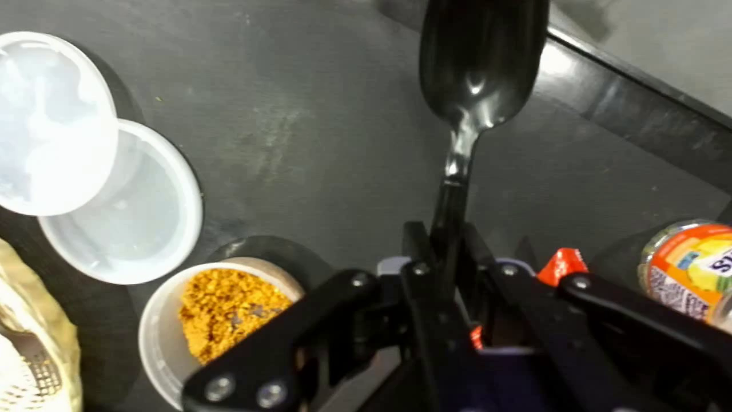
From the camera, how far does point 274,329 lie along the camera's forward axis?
98 millimetres

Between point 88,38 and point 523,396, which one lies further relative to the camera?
point 88,38

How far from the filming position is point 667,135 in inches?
9.81

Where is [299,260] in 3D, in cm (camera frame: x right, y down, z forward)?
(-4.7, 3.8, 29.3)

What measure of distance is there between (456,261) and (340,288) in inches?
2.45

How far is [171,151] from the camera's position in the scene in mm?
278

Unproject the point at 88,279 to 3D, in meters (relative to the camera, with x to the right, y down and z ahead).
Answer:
(-0.209, 0.055, 0.315)

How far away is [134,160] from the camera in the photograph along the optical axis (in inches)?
11.20

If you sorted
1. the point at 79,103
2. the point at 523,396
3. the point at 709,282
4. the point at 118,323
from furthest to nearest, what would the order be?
1. the point at 118,323
2. the point at 79,103
3. the point at 709,282
4. the point at 523,396

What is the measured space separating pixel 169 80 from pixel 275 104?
0.235 feet

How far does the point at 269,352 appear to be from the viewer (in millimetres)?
90

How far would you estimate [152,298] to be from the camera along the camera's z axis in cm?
26.8

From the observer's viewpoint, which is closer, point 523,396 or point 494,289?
point 523,396

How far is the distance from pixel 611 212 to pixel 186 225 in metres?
0.278

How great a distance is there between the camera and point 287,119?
270 mm

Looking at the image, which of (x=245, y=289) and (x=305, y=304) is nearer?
(x=305, y=304)

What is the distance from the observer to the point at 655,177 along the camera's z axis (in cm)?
25.5

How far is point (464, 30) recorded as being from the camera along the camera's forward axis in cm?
15.2

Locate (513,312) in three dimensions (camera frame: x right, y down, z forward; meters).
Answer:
(0.037, 0.027, 0.105)

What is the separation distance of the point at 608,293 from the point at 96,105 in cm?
30.3

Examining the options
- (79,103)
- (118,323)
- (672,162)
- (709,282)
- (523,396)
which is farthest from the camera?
(118,323)

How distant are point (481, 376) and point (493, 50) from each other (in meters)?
0.117

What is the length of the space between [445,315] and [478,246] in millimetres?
54
